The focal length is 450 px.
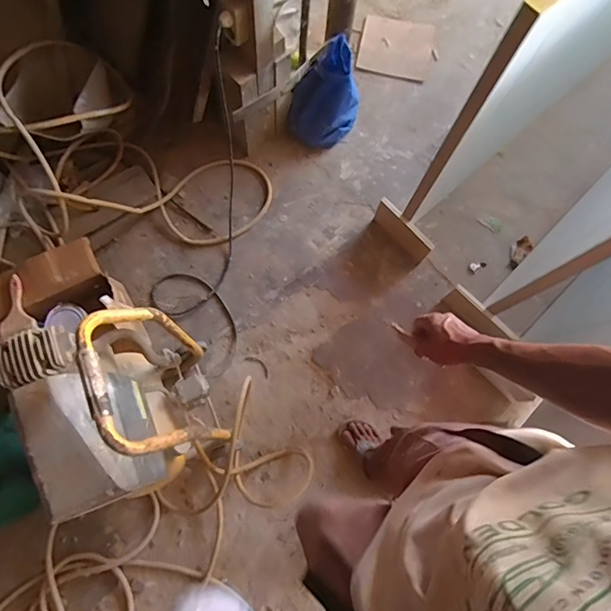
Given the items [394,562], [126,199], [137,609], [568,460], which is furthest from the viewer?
[126,199]

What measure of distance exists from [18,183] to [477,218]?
1532 mm

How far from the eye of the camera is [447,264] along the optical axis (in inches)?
57.97

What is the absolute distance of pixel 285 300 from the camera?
1.45 m

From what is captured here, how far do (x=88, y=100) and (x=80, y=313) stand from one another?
0.60 m

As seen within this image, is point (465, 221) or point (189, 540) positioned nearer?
point (189, 540)

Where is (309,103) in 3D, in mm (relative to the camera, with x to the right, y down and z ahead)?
(12, -659, 1460)

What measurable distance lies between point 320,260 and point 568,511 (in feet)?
3.88

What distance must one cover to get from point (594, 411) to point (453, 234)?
1.14 meters

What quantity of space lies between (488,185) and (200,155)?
101.6cm

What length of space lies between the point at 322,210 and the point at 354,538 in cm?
110.9

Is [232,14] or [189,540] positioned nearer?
[232,14]

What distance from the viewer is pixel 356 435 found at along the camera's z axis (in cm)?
131.7

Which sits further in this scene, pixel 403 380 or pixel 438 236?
pixel 438 236

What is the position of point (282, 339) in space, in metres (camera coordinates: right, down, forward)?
(-0.072, 0.107, 1.418)

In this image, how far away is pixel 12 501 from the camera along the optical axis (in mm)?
1146

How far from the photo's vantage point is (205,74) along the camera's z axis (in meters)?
1.48

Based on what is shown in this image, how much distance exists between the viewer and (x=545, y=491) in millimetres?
403

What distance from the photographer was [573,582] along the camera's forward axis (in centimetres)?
27.5

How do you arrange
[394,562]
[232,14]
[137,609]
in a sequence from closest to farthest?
[394,562], [232,14], [137,609]

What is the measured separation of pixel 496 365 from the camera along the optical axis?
58.8 centimetres

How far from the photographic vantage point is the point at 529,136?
5.396 ft

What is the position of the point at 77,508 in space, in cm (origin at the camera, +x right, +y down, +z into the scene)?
(-41.4, 36.8, 80.9)
